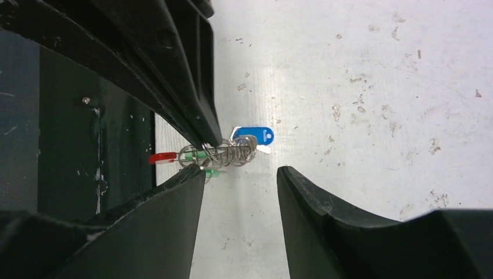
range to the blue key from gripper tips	163 mm.
